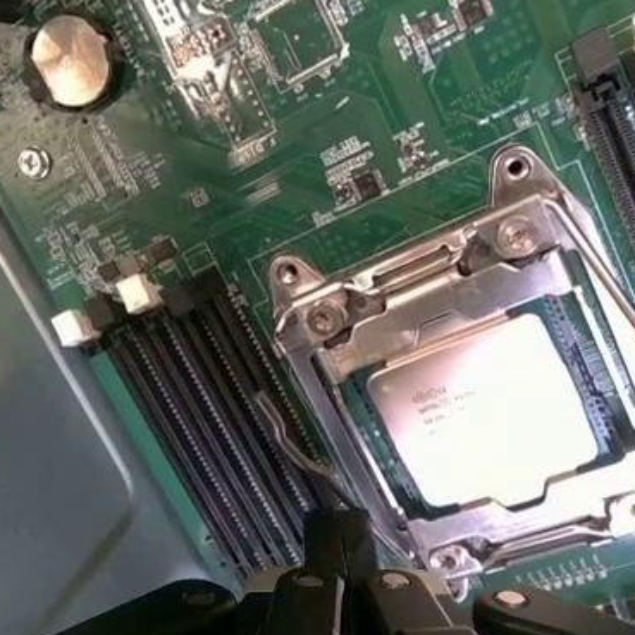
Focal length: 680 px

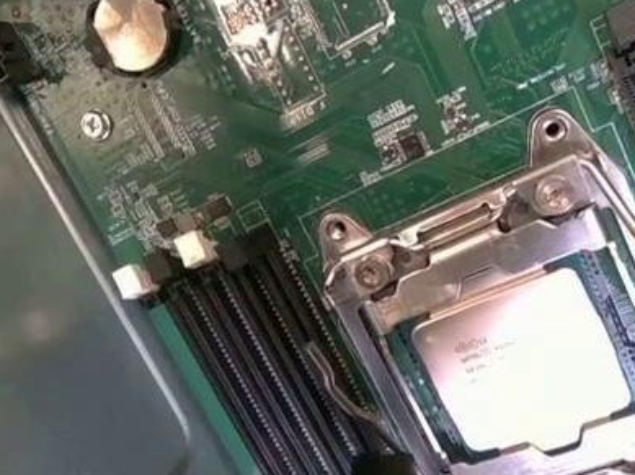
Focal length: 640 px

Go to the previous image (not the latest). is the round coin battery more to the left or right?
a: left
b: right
a
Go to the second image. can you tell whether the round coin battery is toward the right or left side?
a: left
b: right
a
